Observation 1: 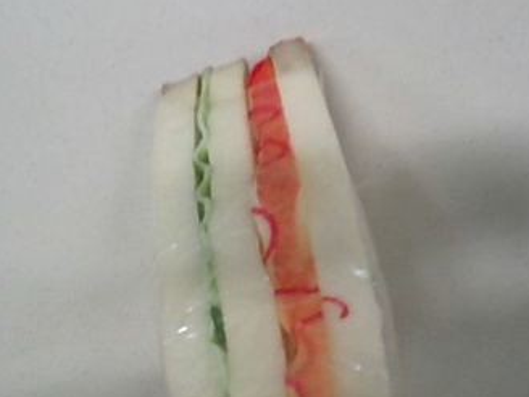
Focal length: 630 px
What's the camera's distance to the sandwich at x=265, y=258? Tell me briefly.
Approximately 141 mm.
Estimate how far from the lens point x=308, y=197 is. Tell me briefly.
148 mm.
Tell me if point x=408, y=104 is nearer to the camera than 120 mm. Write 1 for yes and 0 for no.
0
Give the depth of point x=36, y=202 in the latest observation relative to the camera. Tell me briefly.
About 212 mm from the camera.
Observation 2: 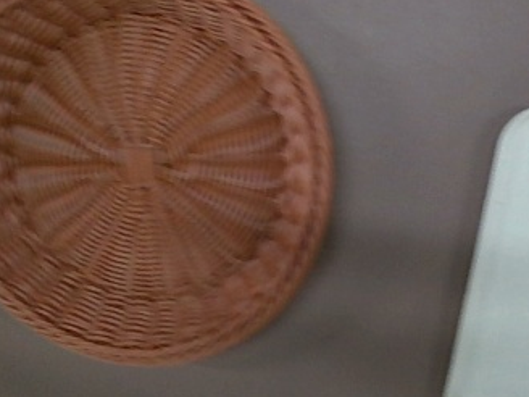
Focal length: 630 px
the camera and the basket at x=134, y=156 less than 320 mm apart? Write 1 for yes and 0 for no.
0
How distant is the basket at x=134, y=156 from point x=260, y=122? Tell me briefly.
Estimated: 102 mm.
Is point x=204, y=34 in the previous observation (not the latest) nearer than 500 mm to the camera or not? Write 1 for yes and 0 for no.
1
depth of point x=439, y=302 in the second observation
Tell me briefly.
Its depth is about 482 mm.
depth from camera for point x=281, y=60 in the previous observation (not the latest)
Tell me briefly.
I'd say 182 mm.
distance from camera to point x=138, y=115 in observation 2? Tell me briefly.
488 mm from the camera.
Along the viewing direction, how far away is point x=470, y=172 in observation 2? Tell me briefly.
It's about 463 mm away.
